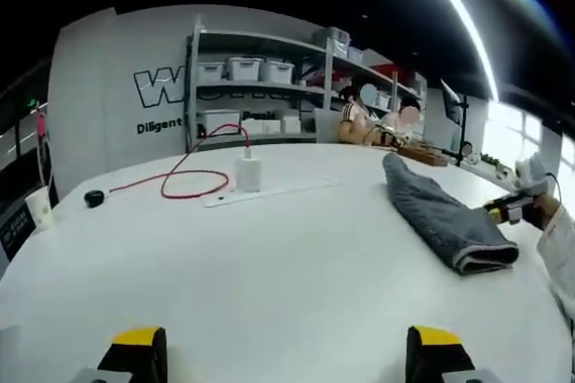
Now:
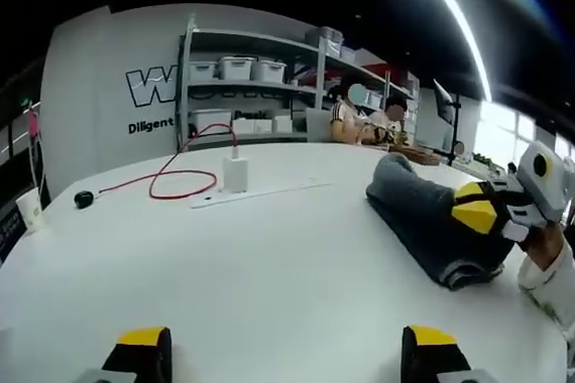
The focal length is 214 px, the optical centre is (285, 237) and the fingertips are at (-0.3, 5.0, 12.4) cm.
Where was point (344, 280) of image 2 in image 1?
[356, 278]
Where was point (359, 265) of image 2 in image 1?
[371, 263]
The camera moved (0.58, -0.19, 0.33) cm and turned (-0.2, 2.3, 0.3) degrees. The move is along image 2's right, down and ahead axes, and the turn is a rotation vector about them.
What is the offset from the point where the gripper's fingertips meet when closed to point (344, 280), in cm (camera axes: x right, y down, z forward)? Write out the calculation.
Same point in image 1: (356, 278)
Lens distortion: small
With the camera's turn undone = (356, 278) rotated by (0.2, -2.3, -0.3) degrees = (347, 276)
Parallax in y = 276 − 280 = -4 px, too small to triangulate
Depth ≈ 18.2 cm
Right of the camera ≈ 5.2 cm
Down from the camera ≈ 3.8 cm
From the fingertips = (right, down, depth) − fingertips = (5.2, 3.8, 18.2) − (-0.3, 5.0, 12.4) = (5.5, -1.2, 5.8) cm
Between the fingers? no
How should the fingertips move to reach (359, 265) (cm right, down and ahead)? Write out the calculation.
Same point in image 1: (371, 263)
Lens distortion: small
With the camera's turn undone = (371, 263) rotated by (0.2, -2.3, -0.3) degrees = (361, 261)
Parallax in y = 261 − 265 = -4 px, too small to triangulate
Depth ≈ 20.1 cm
Right of the camera ≈ 7.3 cm
Down from the camera ≈ 2.8 cm
From the fingertips = (right, down, depth) − fingertips = (7.3, 2.8, 20.1) − (-0.3, 5.0, 12.4) = (7.6, -2.2, 7.7) cm
Between the fingers? no
